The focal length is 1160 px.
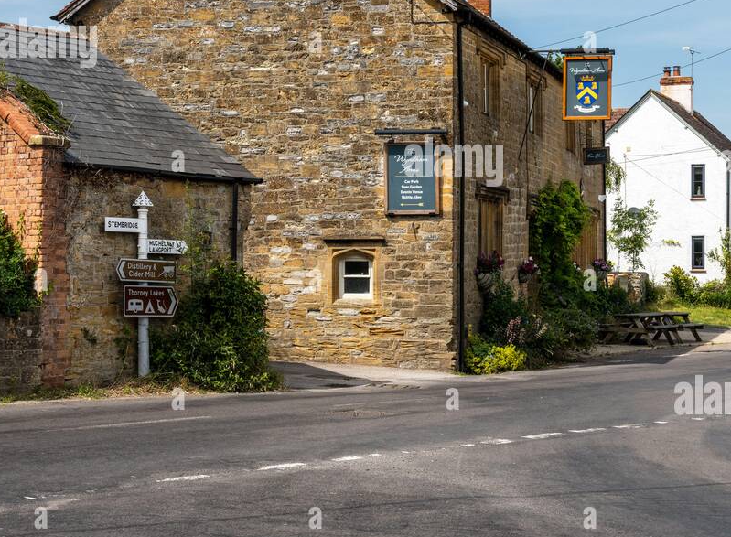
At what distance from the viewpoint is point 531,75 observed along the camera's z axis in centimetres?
2936

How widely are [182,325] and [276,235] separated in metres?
5.38

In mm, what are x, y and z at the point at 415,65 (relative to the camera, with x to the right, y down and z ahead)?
(1032, -4191, 23765)

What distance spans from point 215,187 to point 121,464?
35.8ft

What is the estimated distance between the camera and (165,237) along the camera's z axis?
20130 mm

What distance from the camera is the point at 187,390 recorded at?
757 inches

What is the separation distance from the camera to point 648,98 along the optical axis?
5140 cm

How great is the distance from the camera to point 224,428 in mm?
13977

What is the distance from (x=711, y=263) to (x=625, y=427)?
3772 cm

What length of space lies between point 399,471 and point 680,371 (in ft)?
45.4

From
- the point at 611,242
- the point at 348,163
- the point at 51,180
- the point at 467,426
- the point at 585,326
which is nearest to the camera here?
the point at 467,426

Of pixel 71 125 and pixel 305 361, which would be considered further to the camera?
pixel 305 361

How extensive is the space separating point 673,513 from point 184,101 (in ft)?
59.7

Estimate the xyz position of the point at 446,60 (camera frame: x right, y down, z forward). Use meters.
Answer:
(1.64, -4.25, 23.54)

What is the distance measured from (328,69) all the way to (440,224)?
406cm

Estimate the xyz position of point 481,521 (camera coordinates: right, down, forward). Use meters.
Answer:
(0.85, 1.84, 8.50)

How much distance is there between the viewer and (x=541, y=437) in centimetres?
1361

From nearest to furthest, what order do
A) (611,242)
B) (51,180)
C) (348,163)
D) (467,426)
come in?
(467,426) < (51,180) < (348,163) < (611,242)

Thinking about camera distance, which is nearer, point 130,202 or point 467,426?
point 467,426

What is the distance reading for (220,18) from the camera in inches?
982

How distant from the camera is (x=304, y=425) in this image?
1436 centimetres

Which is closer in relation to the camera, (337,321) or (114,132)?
(114,132)

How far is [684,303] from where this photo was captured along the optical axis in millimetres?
43407
